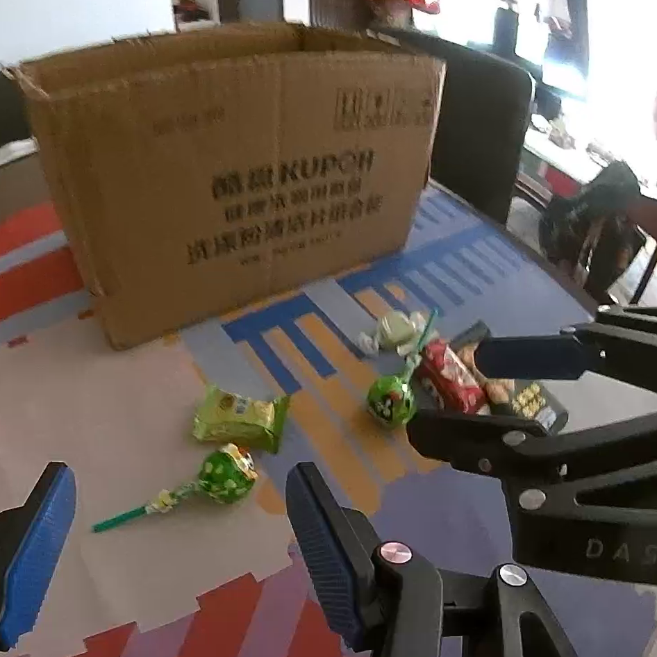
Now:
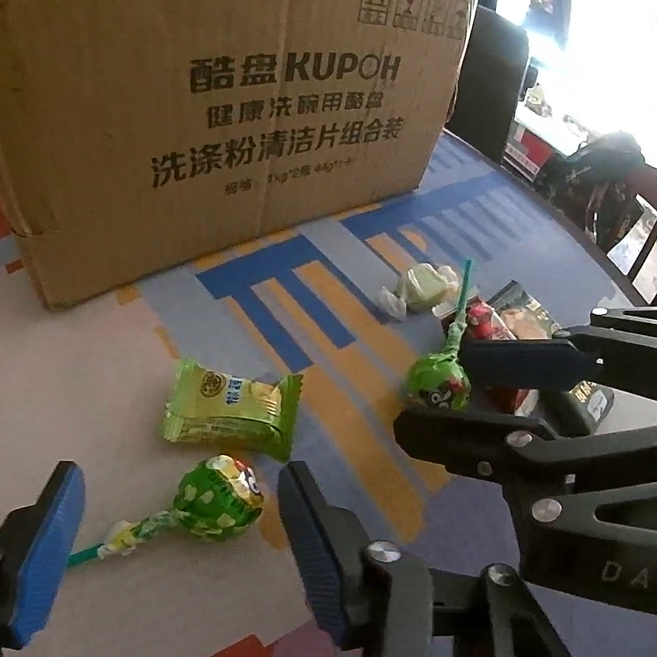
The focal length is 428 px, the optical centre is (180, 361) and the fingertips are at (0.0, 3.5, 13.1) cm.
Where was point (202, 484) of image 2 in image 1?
[216, 462]
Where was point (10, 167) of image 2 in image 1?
[93, 253]
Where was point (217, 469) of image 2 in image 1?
[226, 452]
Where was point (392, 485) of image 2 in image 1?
[355, 476]
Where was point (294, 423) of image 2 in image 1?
[282, 428]
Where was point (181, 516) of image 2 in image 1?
[202, 483]
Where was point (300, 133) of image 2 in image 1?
[295, 219]
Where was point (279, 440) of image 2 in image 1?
[271, 439]
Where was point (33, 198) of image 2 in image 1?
[106, 272]
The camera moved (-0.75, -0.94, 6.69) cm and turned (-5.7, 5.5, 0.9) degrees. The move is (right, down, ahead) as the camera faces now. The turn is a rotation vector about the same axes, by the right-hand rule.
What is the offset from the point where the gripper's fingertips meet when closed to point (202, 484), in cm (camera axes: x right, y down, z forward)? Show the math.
In image 1: (216, 462)
Lens distortion: small
Without the rotation = (216, 462) rotated by (5.7, -5.5, -0.9) degrees = (176, 417)
Parallax in y = 417 − 484 = -67 px
Pixels from centre = 417 − 361 = 56 px
Depth = (focal length × move down − pixels from centre × move ahead) ÷ parallax = (428 × (-0.94) − 56 × 6.69) ÷ (-67) = (-402.32 − 374.64) ÷ (-67) = -776.96 ÷ (-67) = 11.6 cm
Right of the camera = (x − centre x) × depth ÷ focal length = (202 − 180) × 11.6 ÷ 428 = 0.6 cm
Down from the camera = (y − centre y) × depth ÷ focal length = (484 − 361) × 11.6 ÷ 428 = 3.3 cm
From the fingertips = (right, down, depth) − fingertips = (0.6, 3.3, 11.6) − (0.0, 3.5, 13.1) = (0.6, -0.2, -1.5) cm
Between the fingers? yes
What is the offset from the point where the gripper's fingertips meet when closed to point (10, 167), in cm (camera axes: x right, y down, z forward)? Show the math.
In image 1: (93, 253)
Lens distortion: too large to triangulate
Depth ≈ 11.3 cm
Right of the camera ≈ -5.2 cm
Down from the camera ≈ -5.9 cm
From the fingertips = (right, down, depth) − fingertips = (-5.2, -5.9, 11.3) − (0.0, 3.5, 13.1) = (-5.2, -9.4, -1.8) cm
Between the fingers? no
